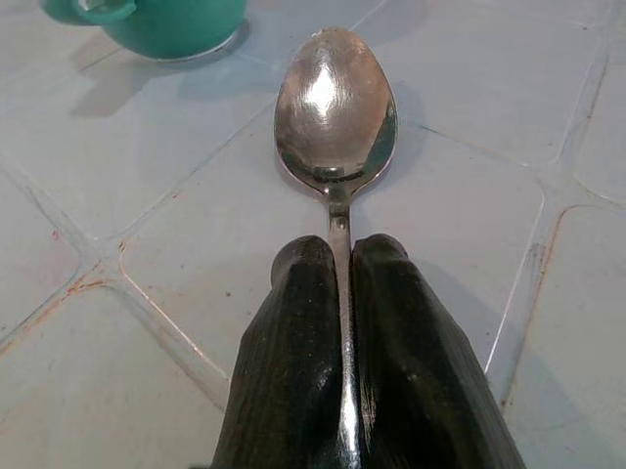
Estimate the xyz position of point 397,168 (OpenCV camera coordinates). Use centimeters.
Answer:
(2.7, -1.9, 12.5)

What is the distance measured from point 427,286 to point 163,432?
6.3 centimetres

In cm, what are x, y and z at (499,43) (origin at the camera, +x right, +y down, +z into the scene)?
(8.2, -8.0, 17.0)

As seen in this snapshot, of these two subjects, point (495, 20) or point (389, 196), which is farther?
point (495, 20)

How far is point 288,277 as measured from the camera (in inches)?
3.45

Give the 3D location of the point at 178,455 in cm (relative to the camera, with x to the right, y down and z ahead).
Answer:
(-2.6, 4.5, 7.8)

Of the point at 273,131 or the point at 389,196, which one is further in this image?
the point at 273,131

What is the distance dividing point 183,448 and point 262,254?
4.9 centimetres

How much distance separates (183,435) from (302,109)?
97 millimetres

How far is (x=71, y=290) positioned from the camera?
109mm

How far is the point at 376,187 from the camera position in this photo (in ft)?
0.402

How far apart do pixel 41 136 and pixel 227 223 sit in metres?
0.102

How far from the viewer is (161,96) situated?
170 mm

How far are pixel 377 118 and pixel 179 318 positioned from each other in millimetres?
85

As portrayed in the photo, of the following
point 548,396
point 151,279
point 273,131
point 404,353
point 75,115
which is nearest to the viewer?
point 404,353

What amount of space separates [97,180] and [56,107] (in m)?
0.064

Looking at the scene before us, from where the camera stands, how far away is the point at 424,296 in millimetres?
75

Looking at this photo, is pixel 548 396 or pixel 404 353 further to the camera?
pixel 548 396

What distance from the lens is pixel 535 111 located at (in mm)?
138

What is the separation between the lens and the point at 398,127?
0.136 meters

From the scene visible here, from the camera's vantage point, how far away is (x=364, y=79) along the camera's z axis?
0.422 feet

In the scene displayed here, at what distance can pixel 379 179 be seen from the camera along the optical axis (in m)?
0.125

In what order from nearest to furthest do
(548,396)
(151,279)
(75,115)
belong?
1. (548,396)
2. (151,279)
3. (75,115)
